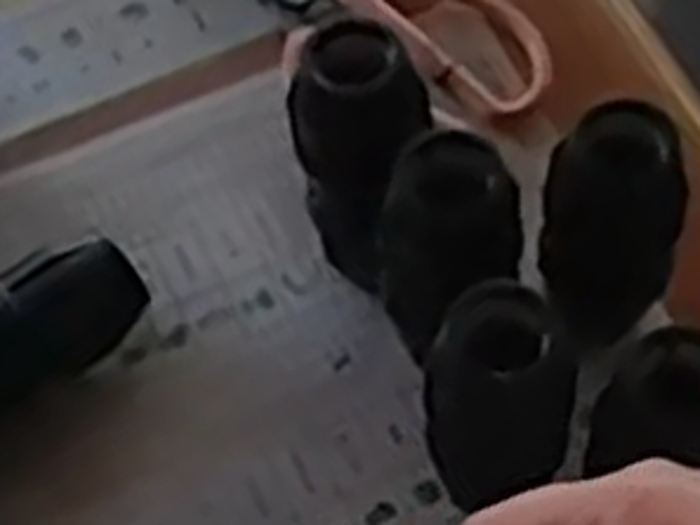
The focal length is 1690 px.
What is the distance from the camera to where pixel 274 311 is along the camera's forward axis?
2.081 feet

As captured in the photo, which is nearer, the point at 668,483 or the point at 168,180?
the point at 668,483

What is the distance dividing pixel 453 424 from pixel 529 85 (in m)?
0.189

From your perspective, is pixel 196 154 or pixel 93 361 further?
pixel 196 154

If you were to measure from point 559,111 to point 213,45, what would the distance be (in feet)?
0.474

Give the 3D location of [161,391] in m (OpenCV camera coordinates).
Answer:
(-0.068, 0.047, 0.618)

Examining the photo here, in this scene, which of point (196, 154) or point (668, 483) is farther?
point (196, 154)

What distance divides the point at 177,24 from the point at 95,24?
0.034 m

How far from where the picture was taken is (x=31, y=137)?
2.231 ft

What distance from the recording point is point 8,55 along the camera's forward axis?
0.699 metres

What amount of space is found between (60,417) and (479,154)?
7.45 inches

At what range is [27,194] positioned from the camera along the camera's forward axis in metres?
0.660

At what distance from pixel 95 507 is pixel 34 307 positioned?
0.240 feet

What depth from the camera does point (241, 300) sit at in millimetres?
639

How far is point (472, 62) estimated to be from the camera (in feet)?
2.243

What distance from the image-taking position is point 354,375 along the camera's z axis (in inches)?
24.39

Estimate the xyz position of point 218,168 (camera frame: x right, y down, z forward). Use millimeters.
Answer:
(-51, -37, 661)

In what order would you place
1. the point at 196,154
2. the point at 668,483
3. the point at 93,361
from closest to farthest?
the point at 668,483, the point at 93,361, the point at 196,154

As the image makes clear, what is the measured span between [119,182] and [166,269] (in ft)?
0.136

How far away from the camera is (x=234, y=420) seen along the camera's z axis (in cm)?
61.3

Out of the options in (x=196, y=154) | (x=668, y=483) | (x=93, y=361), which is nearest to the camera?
(x=668, y=483)

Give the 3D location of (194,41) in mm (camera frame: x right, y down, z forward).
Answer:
(-63, -91, 695)

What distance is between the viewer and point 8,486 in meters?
0.604
